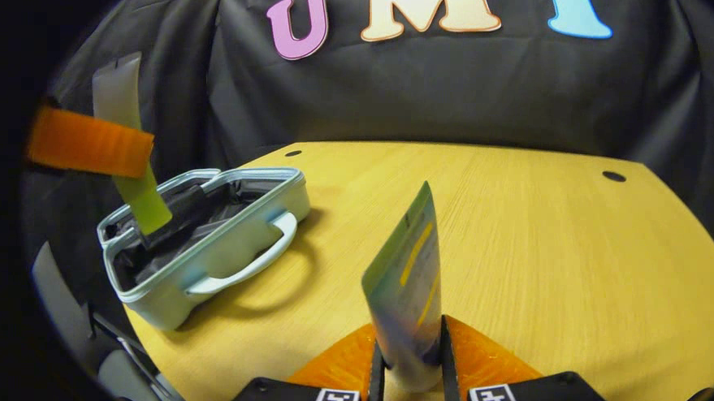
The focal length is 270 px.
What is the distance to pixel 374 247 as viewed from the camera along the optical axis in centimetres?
31.7

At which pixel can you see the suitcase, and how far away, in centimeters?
[216,257], 25.9 centimeters

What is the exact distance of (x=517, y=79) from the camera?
1.556 ft

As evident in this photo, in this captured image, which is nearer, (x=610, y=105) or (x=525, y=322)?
(x=525, y=322)

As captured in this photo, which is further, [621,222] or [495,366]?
[621,222]

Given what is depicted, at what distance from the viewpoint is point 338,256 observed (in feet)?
1.033

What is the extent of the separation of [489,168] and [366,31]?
551mm

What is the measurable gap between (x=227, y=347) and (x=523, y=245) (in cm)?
35.8

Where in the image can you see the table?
(541, 249)

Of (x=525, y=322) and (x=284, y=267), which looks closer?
(x=525, y=322)

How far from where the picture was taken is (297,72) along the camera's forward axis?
76.3 centimetres

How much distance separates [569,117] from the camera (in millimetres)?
442

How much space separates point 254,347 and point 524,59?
0.770 metres

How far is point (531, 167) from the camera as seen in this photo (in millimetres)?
446

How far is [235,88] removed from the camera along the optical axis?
36.61 inches

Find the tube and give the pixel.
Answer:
[407,299]

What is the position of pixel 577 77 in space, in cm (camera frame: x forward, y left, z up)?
(37.9, -49.7, 35.1)

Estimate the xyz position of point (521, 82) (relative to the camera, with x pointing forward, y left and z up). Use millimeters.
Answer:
(471, -376, 335)

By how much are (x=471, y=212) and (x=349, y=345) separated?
29.7 centimetres

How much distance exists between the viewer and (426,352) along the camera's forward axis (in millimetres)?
96
